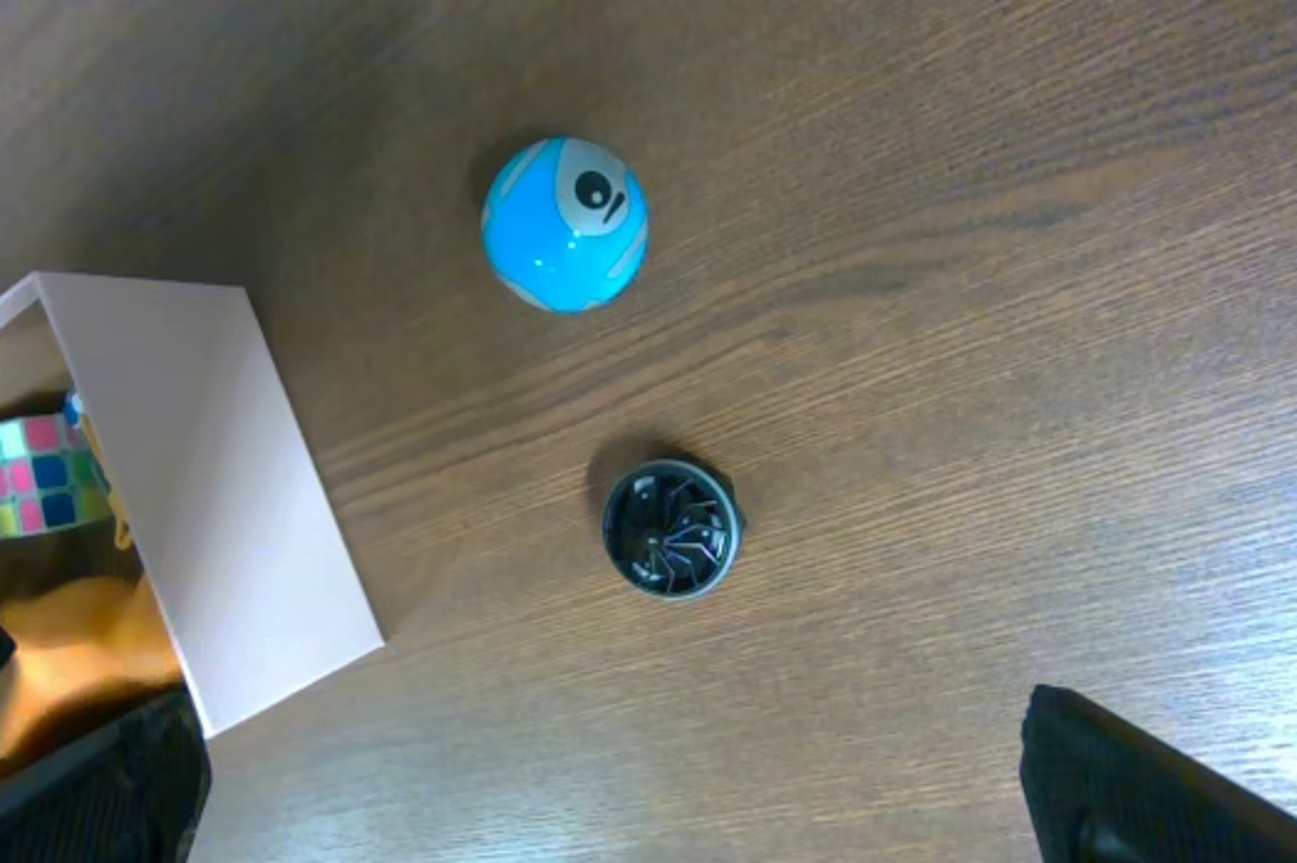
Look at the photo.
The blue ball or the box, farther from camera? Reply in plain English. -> I'd go with the box.
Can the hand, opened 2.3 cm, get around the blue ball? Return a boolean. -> False
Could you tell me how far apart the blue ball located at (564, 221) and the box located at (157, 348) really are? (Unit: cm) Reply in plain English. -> 18.8 cm
